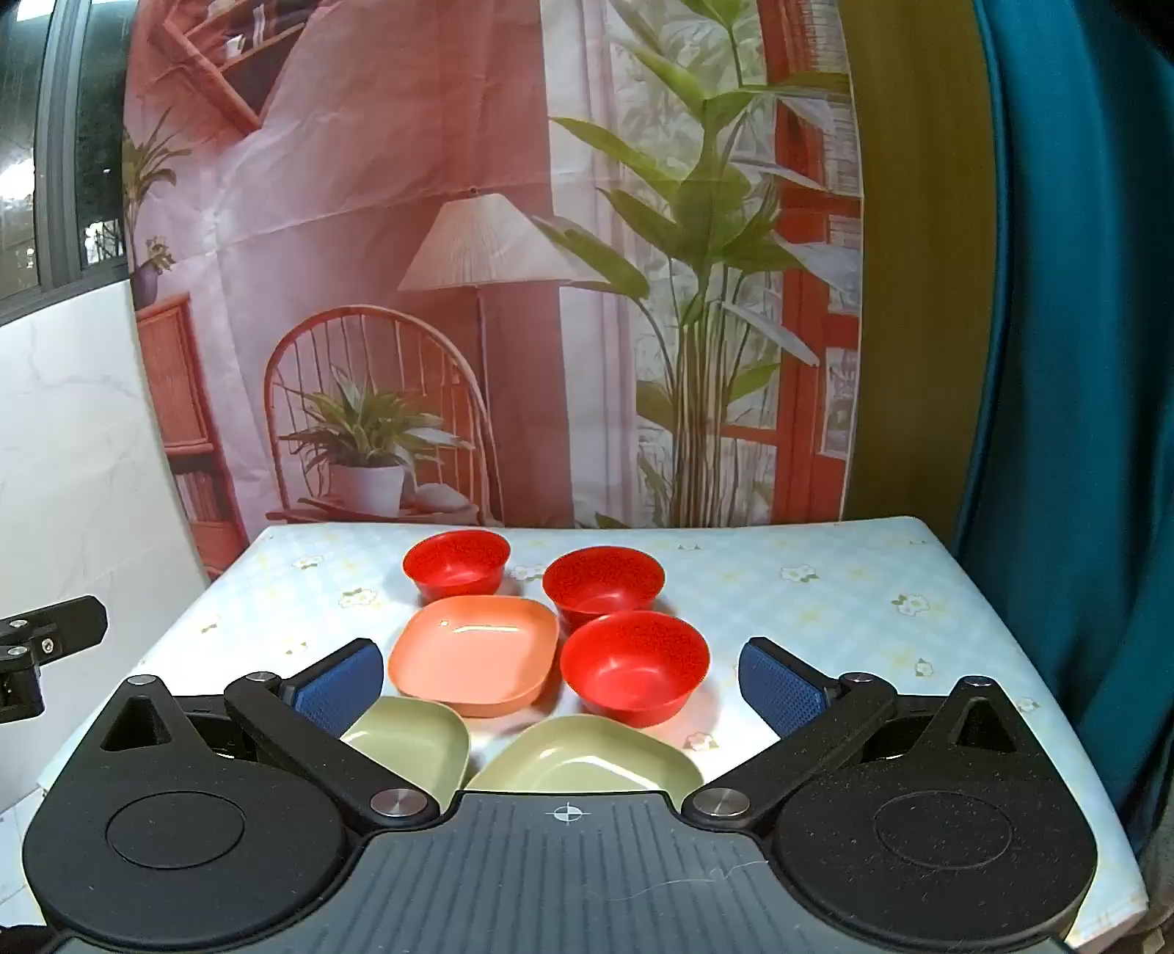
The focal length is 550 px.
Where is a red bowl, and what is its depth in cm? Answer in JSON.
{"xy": [458, 561], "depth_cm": 61.5}
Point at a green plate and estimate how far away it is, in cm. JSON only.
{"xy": [572, 753], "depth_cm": 37.4}
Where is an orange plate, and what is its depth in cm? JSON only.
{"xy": [470, 654], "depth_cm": 50.0}
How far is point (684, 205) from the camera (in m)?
0.58
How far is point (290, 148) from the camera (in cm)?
60.8
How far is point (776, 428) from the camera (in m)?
0.68
